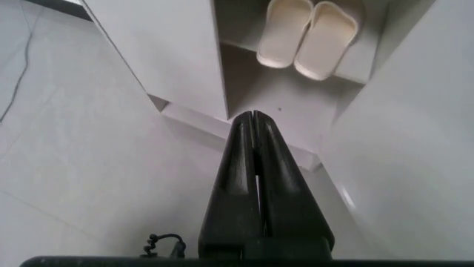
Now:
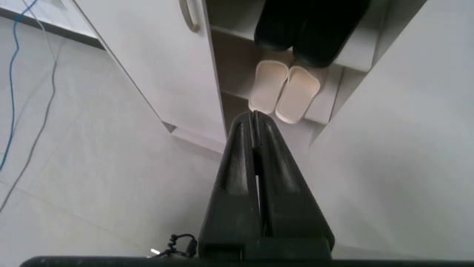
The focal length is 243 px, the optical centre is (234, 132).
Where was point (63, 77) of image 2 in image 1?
[39, 51]
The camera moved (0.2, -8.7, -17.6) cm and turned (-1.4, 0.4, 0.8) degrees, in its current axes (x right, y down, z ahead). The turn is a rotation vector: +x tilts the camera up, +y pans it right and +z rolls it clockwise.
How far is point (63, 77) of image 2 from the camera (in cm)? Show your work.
In image 1: (39, 51)
Lens distortion: small
With the camera's turn undone = (39, 51) rotated by (1.4, -0.4, -0.8) degrees = (33, 47)
Shift in x = 33 - 63 = -30 px
Pixels from centre = 33 - 234 = -201 px
Depth = (focal length · move right - pixels from centre · move ahead) / shift = (243 · 0.2 - (-201) · (-17.6)) / (-30) = (48.6 - 3537.6) / (-30) = -3489 / (-30) = 116.3 cm
